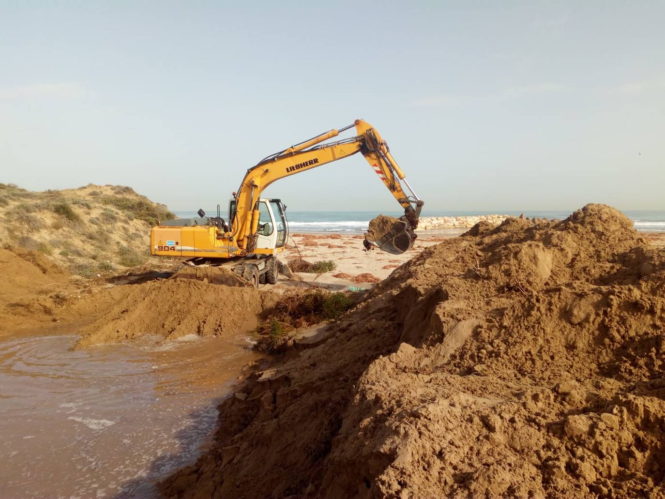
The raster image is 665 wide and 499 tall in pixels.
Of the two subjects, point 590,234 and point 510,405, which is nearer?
point 510,405

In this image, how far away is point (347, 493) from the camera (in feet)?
9.04

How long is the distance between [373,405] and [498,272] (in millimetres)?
2670

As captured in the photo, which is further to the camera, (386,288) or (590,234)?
(386,288)

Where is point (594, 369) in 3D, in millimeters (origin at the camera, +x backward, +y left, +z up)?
(-3520, -2009, -922)

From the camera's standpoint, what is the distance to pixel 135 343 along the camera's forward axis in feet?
30.4

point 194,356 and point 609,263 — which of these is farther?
point 194,356

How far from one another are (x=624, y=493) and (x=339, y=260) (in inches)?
730

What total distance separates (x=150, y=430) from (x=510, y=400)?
435 centimetres

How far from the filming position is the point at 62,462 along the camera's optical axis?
4.86 metres

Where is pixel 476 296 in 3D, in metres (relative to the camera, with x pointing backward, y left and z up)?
(-4.95, -1.55, -0.51)

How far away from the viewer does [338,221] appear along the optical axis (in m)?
79.9

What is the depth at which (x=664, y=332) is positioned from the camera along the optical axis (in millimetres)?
3502

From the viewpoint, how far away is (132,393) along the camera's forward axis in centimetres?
668

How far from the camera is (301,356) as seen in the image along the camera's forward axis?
657 cm

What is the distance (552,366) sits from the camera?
3.61 m

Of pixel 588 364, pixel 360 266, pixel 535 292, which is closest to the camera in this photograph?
pixel 588 364

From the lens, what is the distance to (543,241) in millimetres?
5703

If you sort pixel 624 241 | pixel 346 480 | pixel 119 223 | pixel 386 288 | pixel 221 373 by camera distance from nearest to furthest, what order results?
pixel 346 480
pixel 624 241
pixel 221 373
pixel 386 288
pixel 119 223

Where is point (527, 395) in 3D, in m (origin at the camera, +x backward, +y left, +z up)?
(-3.01, -1.28, -0.96)

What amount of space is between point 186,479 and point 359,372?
76.0 inches

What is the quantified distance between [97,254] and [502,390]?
1948 centimetres

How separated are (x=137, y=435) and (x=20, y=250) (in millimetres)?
12474
